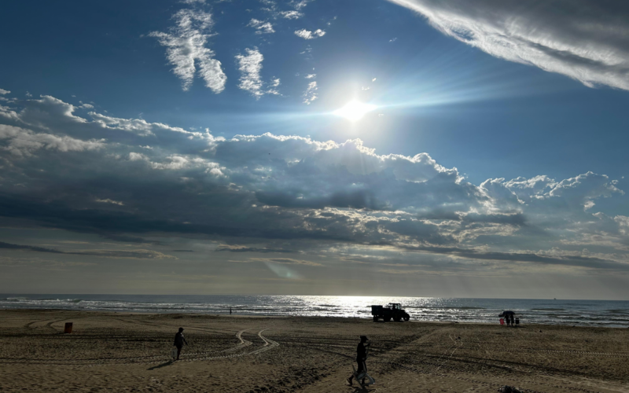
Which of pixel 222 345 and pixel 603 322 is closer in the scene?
pixel 222 345

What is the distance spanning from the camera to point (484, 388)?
13531 millimetres

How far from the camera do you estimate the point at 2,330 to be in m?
29.4

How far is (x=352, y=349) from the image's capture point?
23266mm

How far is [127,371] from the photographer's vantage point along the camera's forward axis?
14.8 meters

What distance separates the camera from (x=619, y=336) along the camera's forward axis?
1385 inches

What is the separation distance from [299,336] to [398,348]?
355 inches

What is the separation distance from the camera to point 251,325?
3997 cm

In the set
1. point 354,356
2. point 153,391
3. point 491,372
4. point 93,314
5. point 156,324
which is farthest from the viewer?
point 93,314

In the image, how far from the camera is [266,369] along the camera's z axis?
16.1 meters

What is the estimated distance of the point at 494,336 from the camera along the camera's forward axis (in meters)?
33.2

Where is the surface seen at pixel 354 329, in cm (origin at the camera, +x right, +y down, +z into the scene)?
(395, 1301, 3697)

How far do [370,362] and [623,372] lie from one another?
1138cm

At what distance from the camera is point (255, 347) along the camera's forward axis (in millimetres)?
23312

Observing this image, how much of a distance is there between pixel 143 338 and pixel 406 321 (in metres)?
34.6

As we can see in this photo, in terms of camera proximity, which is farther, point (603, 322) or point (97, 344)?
point (603, 322)

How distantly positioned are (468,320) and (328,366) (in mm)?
49068

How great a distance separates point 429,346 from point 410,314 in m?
49.9

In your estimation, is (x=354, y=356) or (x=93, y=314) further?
(x=93, y=314)

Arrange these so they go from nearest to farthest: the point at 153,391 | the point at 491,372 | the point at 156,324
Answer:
1. the point at 153,391
2. the point at 491,372
3. the point at 156,324

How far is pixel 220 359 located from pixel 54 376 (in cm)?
714

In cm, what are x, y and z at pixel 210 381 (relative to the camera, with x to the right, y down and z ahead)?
(-371, 660, 1350)

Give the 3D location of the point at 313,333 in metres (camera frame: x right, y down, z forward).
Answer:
(-0.10, 11.72, 32.34)
